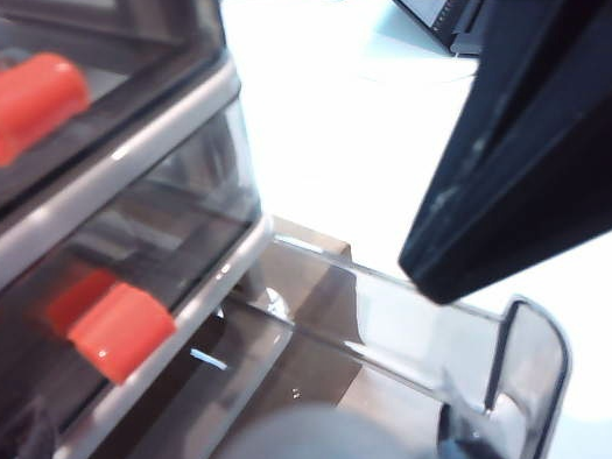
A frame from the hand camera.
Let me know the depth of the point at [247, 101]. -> Looks like 50.5 centimetres.
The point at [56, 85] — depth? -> 7.6 centimetres, roughly.
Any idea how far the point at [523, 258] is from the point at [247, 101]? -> ~44.2 centimetres
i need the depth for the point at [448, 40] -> The point at [448, 40] sits about 51.3 centimetres away.
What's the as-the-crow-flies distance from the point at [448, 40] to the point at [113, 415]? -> Roughly 49.1 centimetres.
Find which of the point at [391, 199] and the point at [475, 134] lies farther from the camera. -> The point at [391, 199] sits farther back.
